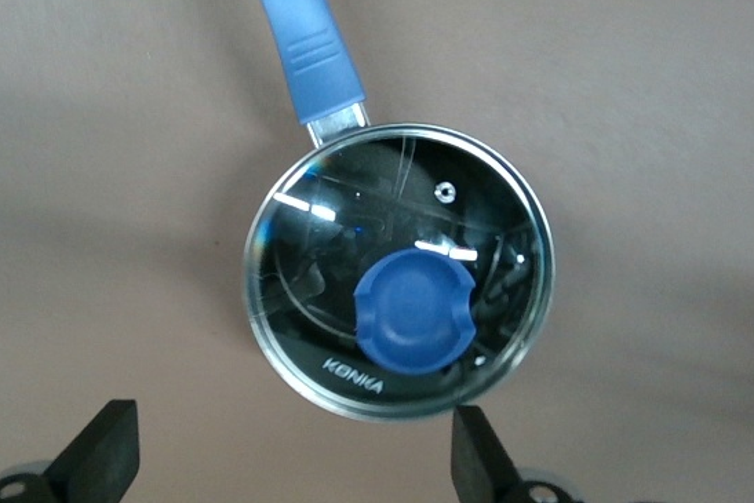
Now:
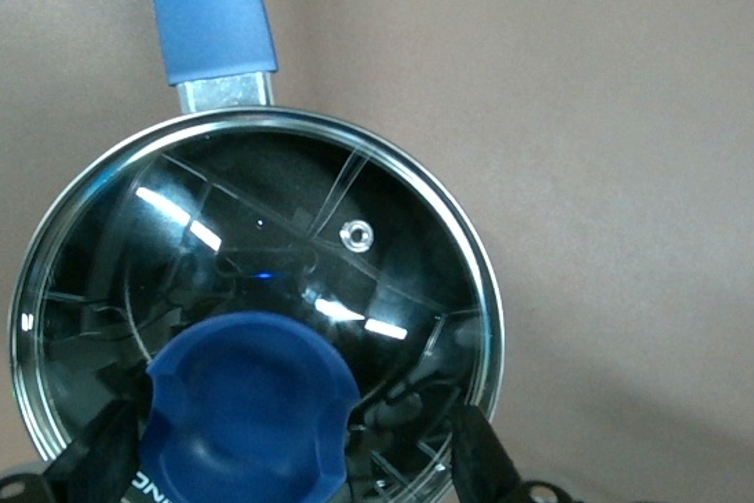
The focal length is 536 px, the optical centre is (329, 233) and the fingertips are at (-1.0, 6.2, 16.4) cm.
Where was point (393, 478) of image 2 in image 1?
[487, 355]
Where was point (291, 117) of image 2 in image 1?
[386, 128]
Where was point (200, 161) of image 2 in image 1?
[329, 169]
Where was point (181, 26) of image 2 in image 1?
[305, 89]
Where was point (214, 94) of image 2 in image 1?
[331, 124]
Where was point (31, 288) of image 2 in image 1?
[250, 274]
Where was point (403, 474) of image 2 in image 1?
[493, 351]
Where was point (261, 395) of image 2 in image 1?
[417, 295]
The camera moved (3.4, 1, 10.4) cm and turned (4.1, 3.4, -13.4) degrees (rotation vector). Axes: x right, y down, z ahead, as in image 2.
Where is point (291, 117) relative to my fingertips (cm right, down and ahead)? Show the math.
In image 1: (386, 128)
Lens distortion: small
With the camera's turn undone = (386, 128) rotated by (-4.1, -3.4, 13.4) degrees = (372, 180)
Shift in x = 372 - 291 = 81 px
Pixels from centre = 372 - 329 = 43 px
Depth = (focal length * move right - pixels from centre * move ahead) / shift = (536 * 3.4 - 43 * 10.4) / 81 = (1822.4 - 447.2) / 81 = 1375.2 / 81 = 17.0 cm
Right of the camera = (x - centre x) * depth / focal length = (291 - 329) * 17.0 / 536 = -1.2 cm
Down from the camera = (y - centre y) * depth / focal length = (117 - 233) * 17.0 / 536 = -3.7 cm
From the fingertips = (right, down, depth) - fingertips = (-1.2, -3.7, 17.0) - (-1.0, 6.2, 16.4) = (-0.2, -9.9, 0.6) cm
Is that point where the fingertips would close? no
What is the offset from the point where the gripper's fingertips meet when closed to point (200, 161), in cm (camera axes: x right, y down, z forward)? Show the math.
In image 1: (329, 169)
Lens distortion: small
With the camera's turn undone = (329, 169) rotated by (-4.1, -3.4, 13.4) degrees = (308, 205)
Shift in x = 308 - 200 = 108 px
Pixels from centre = 308 - 329 = -21 px
Depth = (focal length * move right - pixels from centre * move ahead) / shift = (536 * 3.4 - (-21) * 10.4) / 108 = (1822.4 - (-218.4)) / 108 = 2040.8 / 108 = 18.9 cm
Right of the camera = (x - centre x) * depth / focal length = (200 - 329) * 18.9 / 536 = -4.5 cm
Down from the camera = (y - centre y) * depth / focal length = (161 - 233) * 18.9 / 536 = -2.5 cm
From the fingertips = (right, down, depth) - fingertips = (-4.5, -2.5, 18.9) - (-1.0, 6.2, 16.4) = (-3.5, -8.7, 2.5) cm
Is that point where the fingertips would close? no
